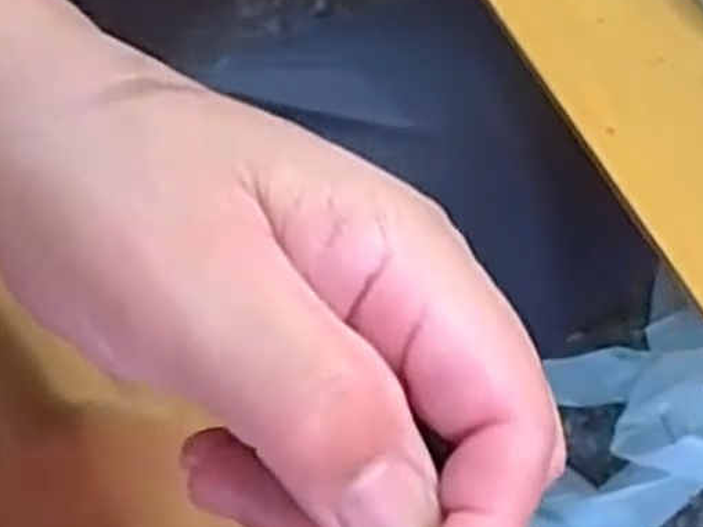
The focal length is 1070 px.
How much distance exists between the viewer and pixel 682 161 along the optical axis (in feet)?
1.090

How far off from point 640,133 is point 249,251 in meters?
0.200

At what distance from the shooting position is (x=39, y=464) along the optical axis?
0.885 feet

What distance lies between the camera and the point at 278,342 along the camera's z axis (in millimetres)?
167

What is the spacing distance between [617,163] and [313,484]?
0.667 feet

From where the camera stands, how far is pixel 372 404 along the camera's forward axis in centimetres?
17.1

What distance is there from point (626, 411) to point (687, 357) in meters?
0.068

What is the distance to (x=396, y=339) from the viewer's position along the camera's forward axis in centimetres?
17.7

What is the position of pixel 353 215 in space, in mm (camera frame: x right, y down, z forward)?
(1, -8, 179)

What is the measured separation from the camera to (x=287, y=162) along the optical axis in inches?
7.25

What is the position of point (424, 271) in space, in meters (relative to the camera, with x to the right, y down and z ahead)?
(0.012, 0.001, 0.177)

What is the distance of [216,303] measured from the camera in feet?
0.556

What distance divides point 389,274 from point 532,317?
0.672m

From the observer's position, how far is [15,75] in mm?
215

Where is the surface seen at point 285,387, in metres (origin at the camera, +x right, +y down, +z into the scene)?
(-0.009, 0.018, 0.165)

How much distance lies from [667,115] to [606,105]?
2.1cm

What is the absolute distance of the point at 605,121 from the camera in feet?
1.123
